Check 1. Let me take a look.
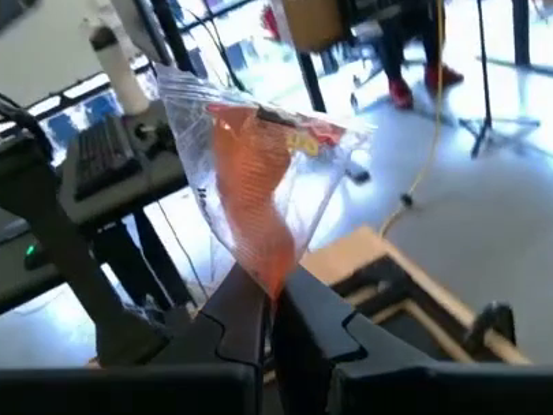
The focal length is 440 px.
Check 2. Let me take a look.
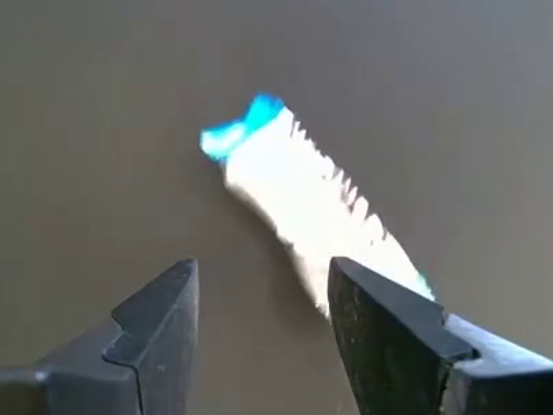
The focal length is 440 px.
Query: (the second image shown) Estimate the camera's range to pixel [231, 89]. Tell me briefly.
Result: I'd estimate 0.16 m.
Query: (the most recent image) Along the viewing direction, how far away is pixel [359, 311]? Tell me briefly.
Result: About 0.09 m.
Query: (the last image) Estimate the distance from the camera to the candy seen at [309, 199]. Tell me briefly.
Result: Close to 0.14 m.
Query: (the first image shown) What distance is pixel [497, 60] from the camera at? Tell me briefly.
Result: The camera is 3.17 m from pixel [497, 60].
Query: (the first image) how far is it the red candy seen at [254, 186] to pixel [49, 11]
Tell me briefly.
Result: Somewhere around 3.03 m.
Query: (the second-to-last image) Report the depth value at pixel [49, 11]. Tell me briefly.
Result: Depth: 2.52 m.
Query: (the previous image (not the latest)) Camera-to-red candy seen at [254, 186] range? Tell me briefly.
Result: Estimated at 0.09 m.
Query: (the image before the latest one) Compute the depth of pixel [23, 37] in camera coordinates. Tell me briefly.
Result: Approximately 2.53 m.
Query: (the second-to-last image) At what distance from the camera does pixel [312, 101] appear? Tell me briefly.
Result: It's roughly 2.70 m from the lens.
